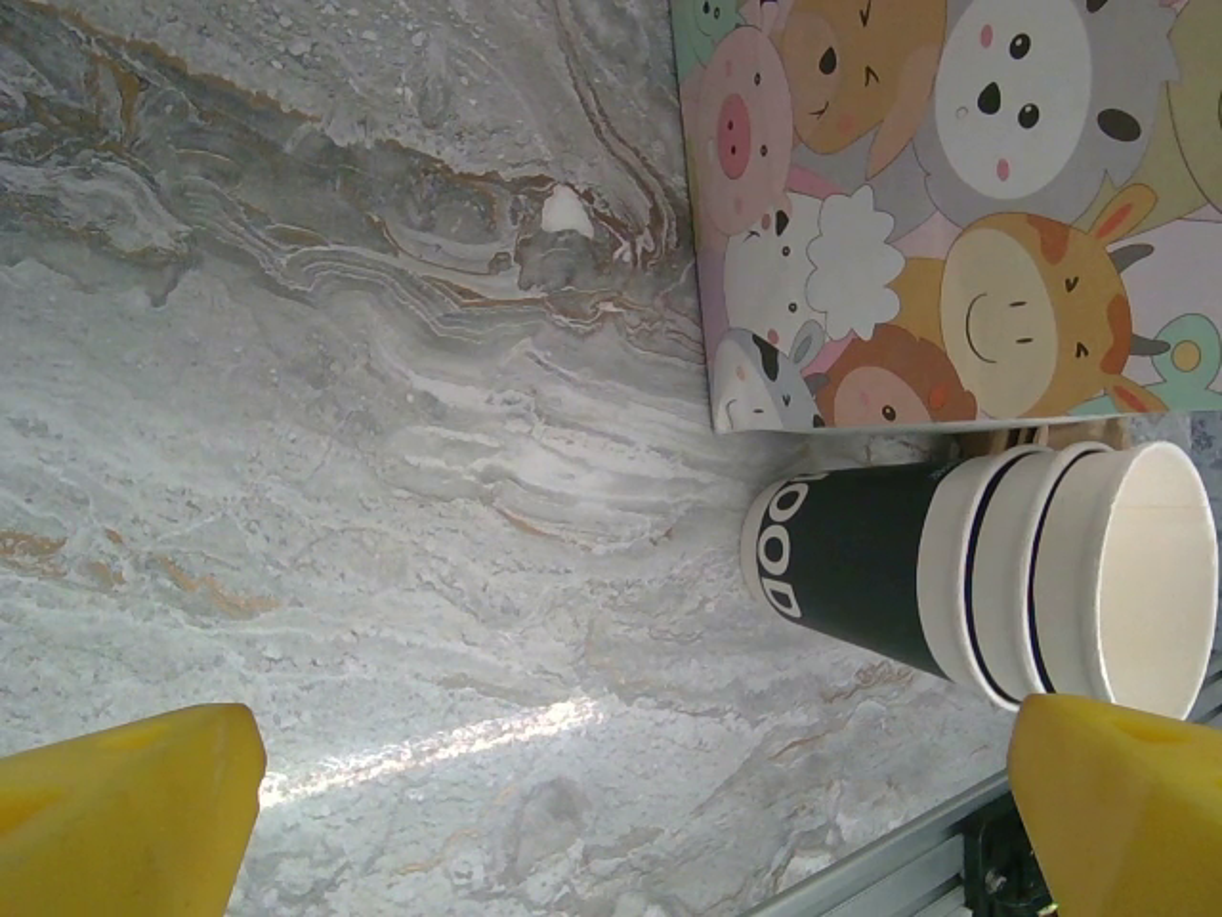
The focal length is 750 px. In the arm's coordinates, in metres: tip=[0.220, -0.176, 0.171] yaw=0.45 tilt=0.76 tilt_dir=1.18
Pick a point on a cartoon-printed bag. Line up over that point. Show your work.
Cartoon-printed bag: pixel (957, 199)
Going straight down, the gripper lands at: (322, 590)
Error right in the picture ≈ 0.131 m
Error up in the picture ≈ 0.106 m
Picture right, in the arm's axes = (cos(yaw), sin(yaw)) = (cos(0.45), sin(0.45)) = (0.900, 0.435)
Picture up, in the arm's axes = (-sin(yaw), cos(yaw)) = (-0.435, 0.900)
Move = error right × picture right + error up × picture up = 0.131 × (0.900, 0.435) + 0.106 × (-0.435, 0.900) = (0.072, 0.152) m
Goal = tip + move = (0.220, -0.176) + (0.072, 0.152) = (0.292, -0.024) m
Distance to move = √(0.072² + 0.152²) = 0.168 m
Lined up before the move (within 0.02 m)? 0.168 ≥ 0.02, so no
